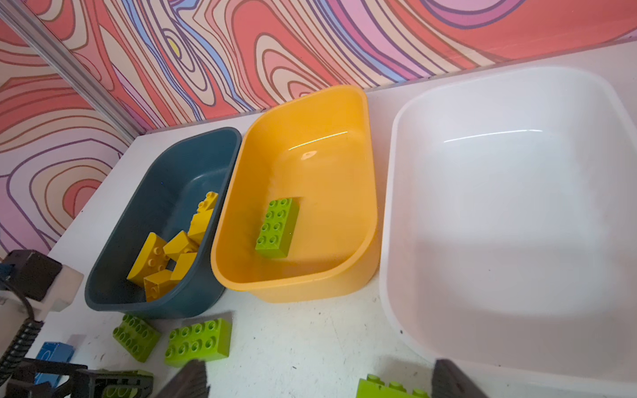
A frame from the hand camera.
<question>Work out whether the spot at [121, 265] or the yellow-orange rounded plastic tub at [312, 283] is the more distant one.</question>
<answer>The spot at [121, 265]</answer>
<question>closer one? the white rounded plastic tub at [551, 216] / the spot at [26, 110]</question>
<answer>The white rounded plastic tub at [551, 216]</answer>
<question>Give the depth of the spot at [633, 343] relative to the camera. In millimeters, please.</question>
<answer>Around 188 millimeters</answer>
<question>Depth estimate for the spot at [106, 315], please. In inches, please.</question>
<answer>Around 15.5 inches</answer>
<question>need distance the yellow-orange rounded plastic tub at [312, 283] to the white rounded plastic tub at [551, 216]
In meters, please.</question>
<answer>Around 0.207 meters</answer>
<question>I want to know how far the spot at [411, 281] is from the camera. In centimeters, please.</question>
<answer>Around 26.0 centimeters</answer>
